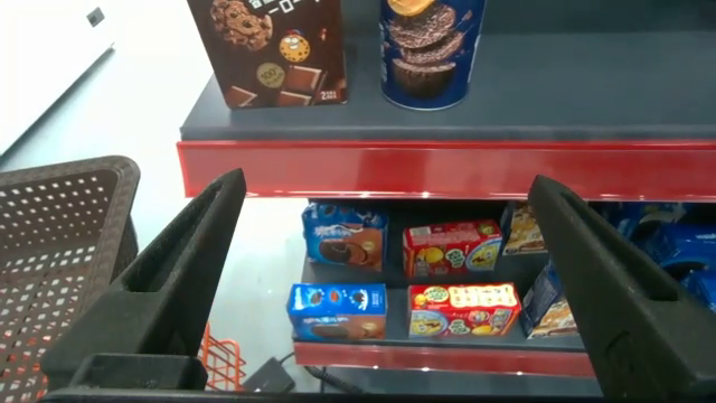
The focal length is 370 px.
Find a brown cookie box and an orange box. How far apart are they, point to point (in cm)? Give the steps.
Brown cookie box: at (272, 39), depth: about 21.7 cm
Orange box: at (465, 309), depth: about 46.6 cm
Offset in the image plane: about 29.8 cm
Depth offset = 46.6 - 21.7 = 24.9 cm
Total distance = sqrt(offset in the image plane^2 + depth offset^2) = sqrt(29.8^2 + 24.9^2) = 38.8 cm
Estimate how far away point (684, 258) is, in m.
0.466
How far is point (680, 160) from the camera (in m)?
0.222
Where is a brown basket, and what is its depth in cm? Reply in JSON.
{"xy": [68, 239], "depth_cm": 33.4}
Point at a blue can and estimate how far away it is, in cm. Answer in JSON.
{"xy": [429, 27], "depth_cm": 20.3}
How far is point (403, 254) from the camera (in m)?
0.589
